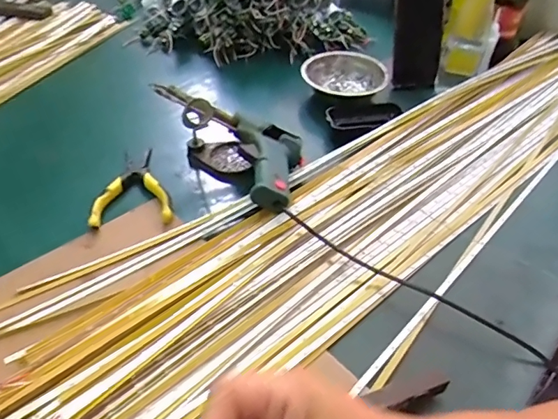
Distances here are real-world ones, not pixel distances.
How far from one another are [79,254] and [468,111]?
1.697 feet

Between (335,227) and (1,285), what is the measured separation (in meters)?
0.33

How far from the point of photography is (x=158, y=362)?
39.0 centimetres

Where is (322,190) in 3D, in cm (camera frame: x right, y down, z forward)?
(4.7, -2.0, 51.8)

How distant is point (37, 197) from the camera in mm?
546

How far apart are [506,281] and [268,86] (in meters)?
0.44

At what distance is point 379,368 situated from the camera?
1.328 ft

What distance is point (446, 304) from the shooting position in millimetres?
430

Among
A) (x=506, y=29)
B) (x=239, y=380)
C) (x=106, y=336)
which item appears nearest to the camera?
(x=239, y=380)

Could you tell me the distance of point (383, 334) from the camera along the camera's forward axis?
0.43 meters

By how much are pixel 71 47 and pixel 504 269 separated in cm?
71.4

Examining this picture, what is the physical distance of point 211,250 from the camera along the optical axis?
0.47 metres

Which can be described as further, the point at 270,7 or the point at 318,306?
the point at 270,7

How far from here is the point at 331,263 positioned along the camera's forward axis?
472mm

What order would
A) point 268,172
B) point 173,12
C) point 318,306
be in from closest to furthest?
point 318,306 → point 268,172 → point 173,12

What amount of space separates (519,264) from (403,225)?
0.12m

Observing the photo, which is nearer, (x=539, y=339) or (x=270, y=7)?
(x=539, y=339)

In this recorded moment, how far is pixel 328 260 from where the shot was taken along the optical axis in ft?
1.55

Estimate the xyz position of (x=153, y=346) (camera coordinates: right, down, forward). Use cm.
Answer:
(-10.4, 11.4, 39.7)

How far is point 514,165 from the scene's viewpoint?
22.45 inches

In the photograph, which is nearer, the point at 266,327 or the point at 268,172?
the point at 266,327

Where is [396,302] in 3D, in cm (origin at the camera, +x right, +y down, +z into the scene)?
(11.1, 8.8, 45.1)

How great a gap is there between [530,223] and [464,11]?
30.8 centimetres
